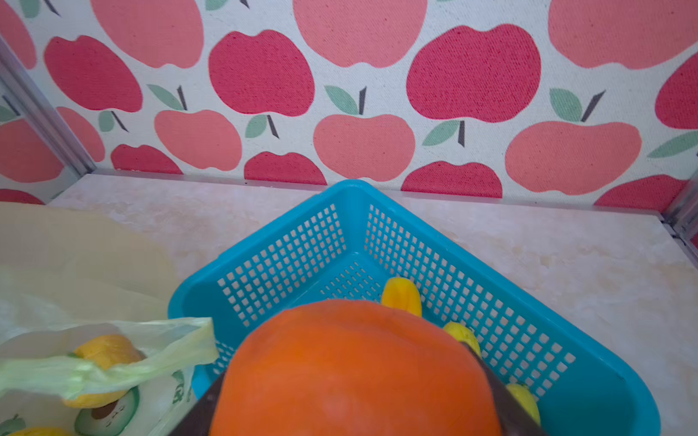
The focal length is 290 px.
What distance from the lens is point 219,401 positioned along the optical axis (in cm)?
7.4

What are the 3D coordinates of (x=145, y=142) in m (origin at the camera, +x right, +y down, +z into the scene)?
(-0.439, -0.155, 0.618)

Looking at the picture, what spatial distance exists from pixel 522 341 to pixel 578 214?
0.30m

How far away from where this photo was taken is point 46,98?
0.59 meters

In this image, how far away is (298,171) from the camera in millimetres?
588

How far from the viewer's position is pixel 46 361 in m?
0.17

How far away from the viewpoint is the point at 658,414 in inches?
8.13

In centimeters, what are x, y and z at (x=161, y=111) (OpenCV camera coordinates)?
(-36.7, -19.8, 55.8)

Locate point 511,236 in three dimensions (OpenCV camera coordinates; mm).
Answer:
(254, 25, 448)

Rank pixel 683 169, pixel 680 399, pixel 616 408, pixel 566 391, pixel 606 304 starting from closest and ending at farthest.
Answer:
pixel 616 408, pixel 566 391, pixel 680 399, pixel 606 304, pixel 683 169

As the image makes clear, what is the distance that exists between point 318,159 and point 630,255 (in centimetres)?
51.0

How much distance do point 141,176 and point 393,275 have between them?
0.61 metres

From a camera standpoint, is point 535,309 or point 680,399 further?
point 680,399

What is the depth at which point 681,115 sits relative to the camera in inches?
15.06

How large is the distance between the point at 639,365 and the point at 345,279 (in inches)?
13.55

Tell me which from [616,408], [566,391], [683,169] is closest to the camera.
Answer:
[616,408]

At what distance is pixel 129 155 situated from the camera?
0.66 m

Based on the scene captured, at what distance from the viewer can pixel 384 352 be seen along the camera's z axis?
7.0 cm

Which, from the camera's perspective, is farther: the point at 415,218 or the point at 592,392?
the point at 415,218

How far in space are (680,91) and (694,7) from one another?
9.9 centimetres

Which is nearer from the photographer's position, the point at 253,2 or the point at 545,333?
the point at 545,333

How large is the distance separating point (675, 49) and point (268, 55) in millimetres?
549

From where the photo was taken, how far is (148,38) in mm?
465
